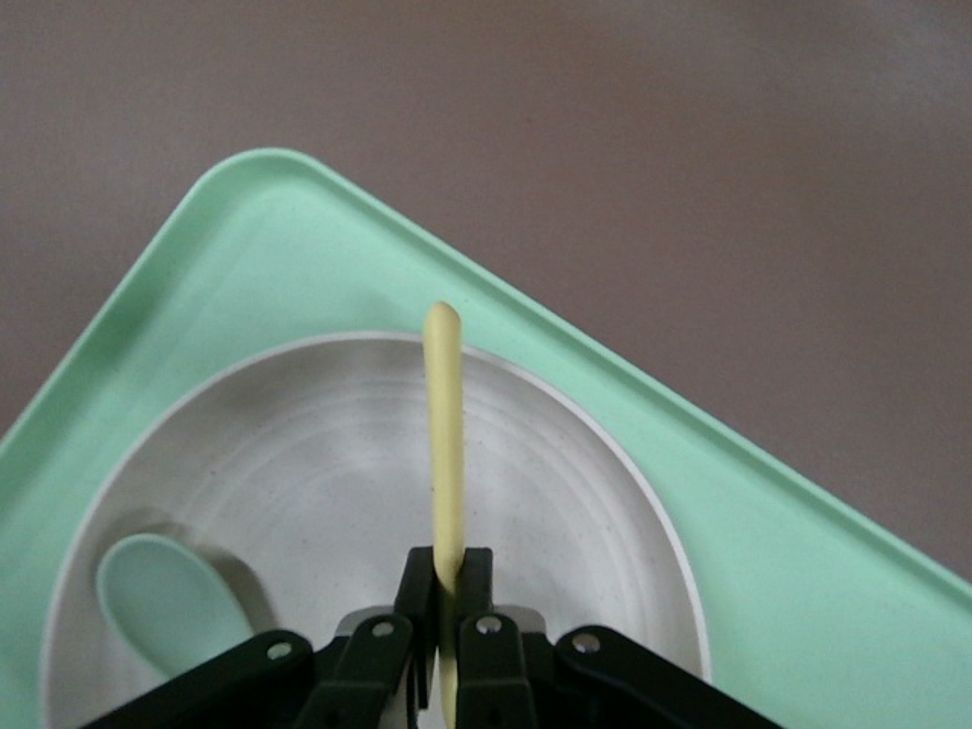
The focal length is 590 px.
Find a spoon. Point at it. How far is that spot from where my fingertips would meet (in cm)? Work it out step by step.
Where the fingertips would meet: pixel (451, 580), depth ≈ 16.4 cm
Spoon: pixel (169, 600), depth ≈ 19.0 cm
Forward = object depth − fingertip depth = 19.0 − 16.4 = 2.6 cm
Right of the fingertips ≈ -9.4 cm
Down from the fingertips ≈ 1.6 cm
Straight-line distance = √(forward² + right² + down²) = √(2.6² + (-9.4)² + 1.6²) = 9.9 cm
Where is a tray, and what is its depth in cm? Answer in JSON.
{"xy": [258, 228], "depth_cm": 22.5}
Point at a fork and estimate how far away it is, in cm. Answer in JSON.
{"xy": [442, 427], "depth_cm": 13.1}
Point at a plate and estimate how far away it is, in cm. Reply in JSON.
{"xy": [304, 471], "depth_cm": 20.5}
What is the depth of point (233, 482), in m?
0.205
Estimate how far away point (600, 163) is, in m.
0.218
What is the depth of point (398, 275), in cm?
21.6
